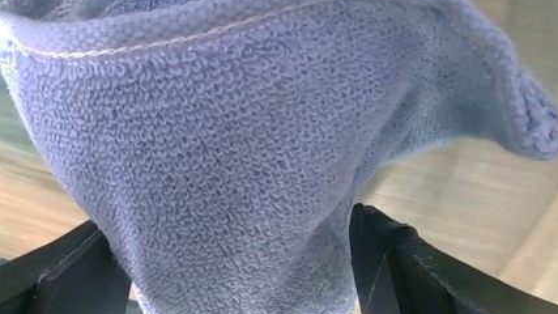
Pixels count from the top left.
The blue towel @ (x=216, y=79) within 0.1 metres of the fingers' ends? Yes
